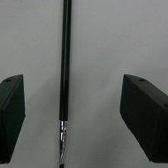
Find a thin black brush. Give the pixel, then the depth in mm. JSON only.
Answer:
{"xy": [65, 57], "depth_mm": 134}

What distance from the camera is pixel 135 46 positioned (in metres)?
0.137

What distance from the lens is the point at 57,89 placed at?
13.6 centimetres

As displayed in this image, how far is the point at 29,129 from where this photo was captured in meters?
0.137

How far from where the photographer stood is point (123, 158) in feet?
0.460

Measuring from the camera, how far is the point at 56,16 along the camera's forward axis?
0.439 ft

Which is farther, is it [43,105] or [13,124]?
[43,105]

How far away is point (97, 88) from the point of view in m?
0.137

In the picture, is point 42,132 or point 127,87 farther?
point 42,132

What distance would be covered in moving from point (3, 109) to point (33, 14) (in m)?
0.090

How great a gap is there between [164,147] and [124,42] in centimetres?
7.9

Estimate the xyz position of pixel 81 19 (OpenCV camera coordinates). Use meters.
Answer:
(-0.002, -0.045, 0.135)

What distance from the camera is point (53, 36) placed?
0.441 feet

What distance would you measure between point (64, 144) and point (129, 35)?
89mm

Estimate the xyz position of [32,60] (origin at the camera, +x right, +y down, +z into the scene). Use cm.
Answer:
(-3.7, -1.7, 13.4)

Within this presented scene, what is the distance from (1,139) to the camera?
0.067 meters

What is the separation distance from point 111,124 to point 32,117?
0.185 ft

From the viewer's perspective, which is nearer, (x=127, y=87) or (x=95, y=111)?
(x=127, y=87)
